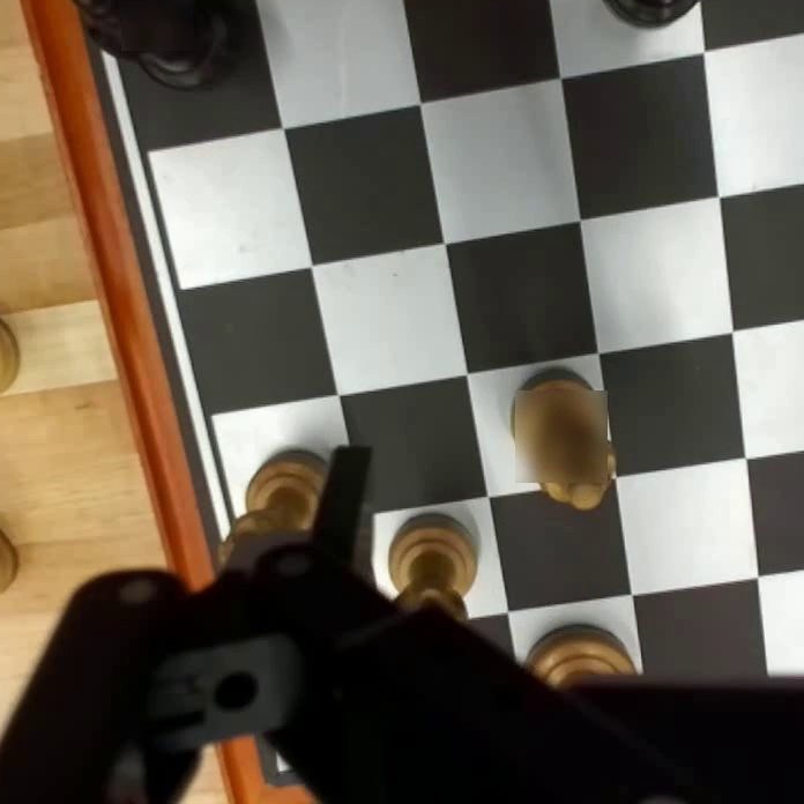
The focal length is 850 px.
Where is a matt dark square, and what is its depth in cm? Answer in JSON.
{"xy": [634, 106], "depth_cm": 23.8}
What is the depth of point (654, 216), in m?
0.245
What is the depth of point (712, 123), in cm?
23.8
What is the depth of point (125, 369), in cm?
26.8
